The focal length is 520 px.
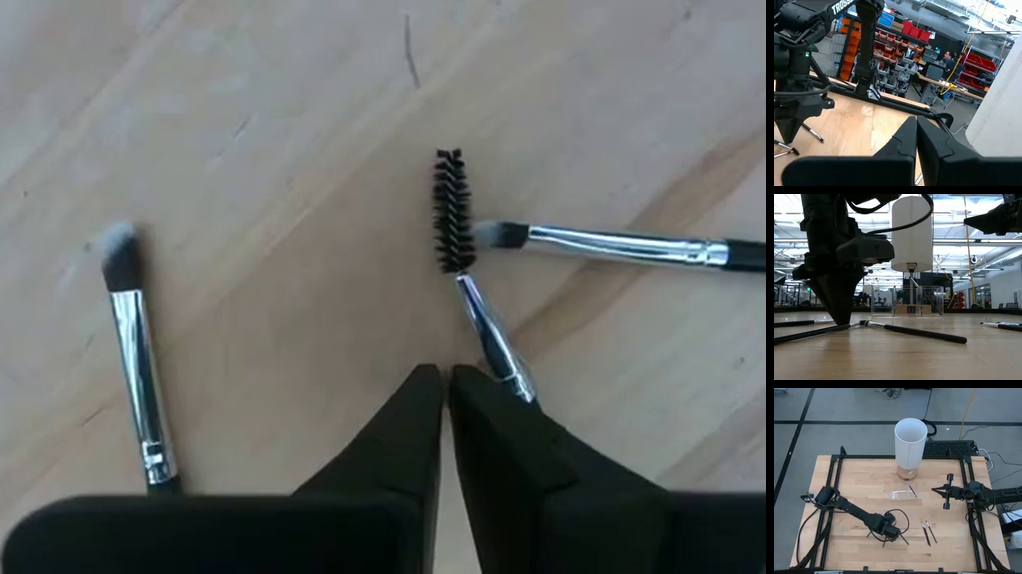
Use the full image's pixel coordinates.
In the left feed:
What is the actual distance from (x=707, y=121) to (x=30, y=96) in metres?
0.134

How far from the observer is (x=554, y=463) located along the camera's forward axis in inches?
2.50

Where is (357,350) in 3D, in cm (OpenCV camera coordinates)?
(-0.5, 1.3, 10.9)

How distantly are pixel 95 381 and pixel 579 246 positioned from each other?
0.105 metres

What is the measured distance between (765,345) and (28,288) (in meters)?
0.156

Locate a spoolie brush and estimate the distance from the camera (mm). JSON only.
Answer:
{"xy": [453, 207], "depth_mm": 102}

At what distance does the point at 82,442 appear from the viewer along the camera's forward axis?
11.2 cm

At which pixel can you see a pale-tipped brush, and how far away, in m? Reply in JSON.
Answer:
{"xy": [133, 351], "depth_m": 0.107}

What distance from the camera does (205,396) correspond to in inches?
4.35

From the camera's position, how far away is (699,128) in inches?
4.03

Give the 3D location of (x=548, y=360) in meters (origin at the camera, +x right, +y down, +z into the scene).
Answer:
(0.035, 0.015, 0.109)

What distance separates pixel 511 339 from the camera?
10.8cm

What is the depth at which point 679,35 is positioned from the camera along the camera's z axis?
100mm

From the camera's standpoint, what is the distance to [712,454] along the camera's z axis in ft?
0.367

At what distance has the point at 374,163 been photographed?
10.4cm

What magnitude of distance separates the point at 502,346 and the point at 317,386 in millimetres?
40
